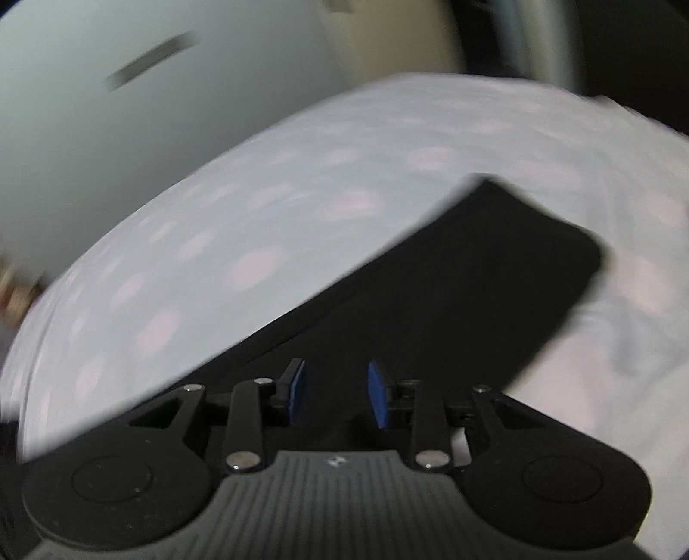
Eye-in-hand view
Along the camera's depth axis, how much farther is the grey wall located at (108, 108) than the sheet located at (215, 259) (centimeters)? 65 cm
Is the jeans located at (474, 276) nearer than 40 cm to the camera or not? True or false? True
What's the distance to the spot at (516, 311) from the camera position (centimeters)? 22 cm
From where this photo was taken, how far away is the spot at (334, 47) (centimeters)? 138 cm
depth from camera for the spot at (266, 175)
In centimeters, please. 58 cm
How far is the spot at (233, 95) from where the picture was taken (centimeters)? 134 cm
